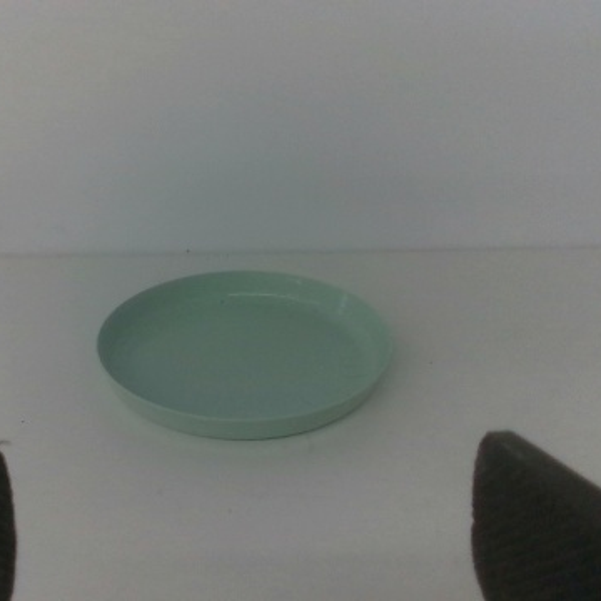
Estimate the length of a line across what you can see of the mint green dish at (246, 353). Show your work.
Actual size ≈ 17.8 cm
Opposite edges: (99, 355), (389, 355)
Size in the image = 389 - 99 = 290 px
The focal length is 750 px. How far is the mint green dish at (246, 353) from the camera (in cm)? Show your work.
Depth = focal length * actual size / size in the image = 750 * 17.8 / 290 = 46.0 cm
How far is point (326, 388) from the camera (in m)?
0.445
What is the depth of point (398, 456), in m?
0.394
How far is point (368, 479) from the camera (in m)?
0.379
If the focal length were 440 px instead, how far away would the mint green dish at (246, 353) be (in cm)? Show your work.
Depth = focal length * actual size / size in the image = 440 * 17.8 / 290 = 27.0 cm
